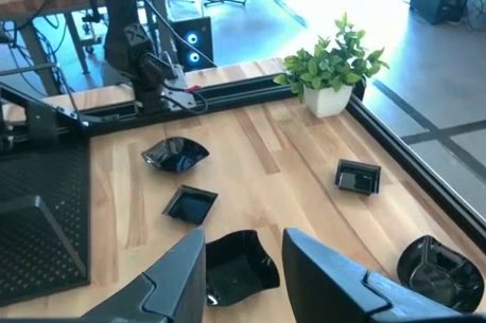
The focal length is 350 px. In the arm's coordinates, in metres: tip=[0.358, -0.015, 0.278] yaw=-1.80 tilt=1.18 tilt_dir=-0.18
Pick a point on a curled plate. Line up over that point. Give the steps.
Curled plate: at (240, 264)
Going straight down, the gripper lands: below the picture
Error right in the picture ~ -0.017 m
Error up in the picture ~ 0.184 m
Picture right, in the arm's axes = (cos(yaw), sin(yaw)) = (cos(-1.80), sin(-1.80)) = (-0.227, -0.974)
Picture up, in the arm's axes = (-sin(yaw), cos(yaw)) = (0.974, -0.227)
Move = error right * picture right + error up * picture up = -0.017 * (-0.227, -0.974) + 0.184 * (0.974, -0.227) = (0.183, -0.025) m
Goal = tip + move = (0.358, -0.015) + (0.183, -0.025) = (0.541, -0.040) m
Length of the move = sqrt(0.183**2 + (-0.025)**2) = 0.185 m
Lined up to begin with (within 0.02 m)? 0.185 >= 0.02, so no
